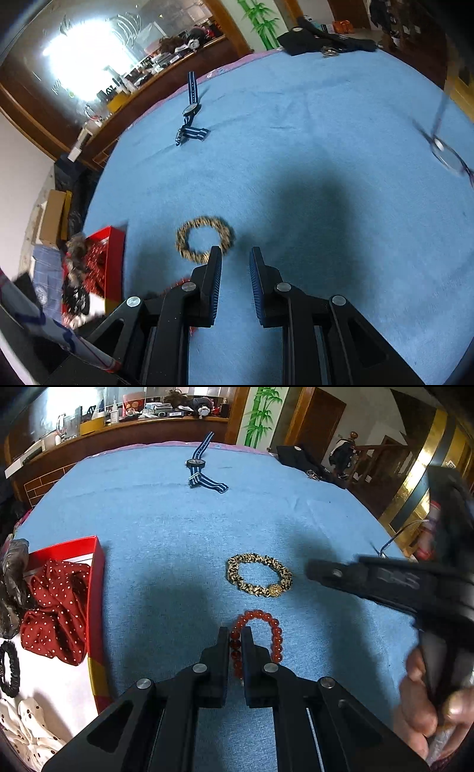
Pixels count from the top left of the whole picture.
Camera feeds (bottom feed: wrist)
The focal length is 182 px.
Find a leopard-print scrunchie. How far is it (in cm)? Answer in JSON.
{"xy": [259, 577], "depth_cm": 18.3}
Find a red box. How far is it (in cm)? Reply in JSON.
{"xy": [98, 577], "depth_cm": 12.9}
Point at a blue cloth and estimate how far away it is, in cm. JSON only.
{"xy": [166, 541], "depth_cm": 18.5}
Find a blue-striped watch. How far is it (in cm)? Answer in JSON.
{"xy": [195, 463], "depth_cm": 30.0}
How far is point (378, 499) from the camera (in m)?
1.899
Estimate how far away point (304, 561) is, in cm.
21.3
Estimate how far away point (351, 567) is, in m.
0.108
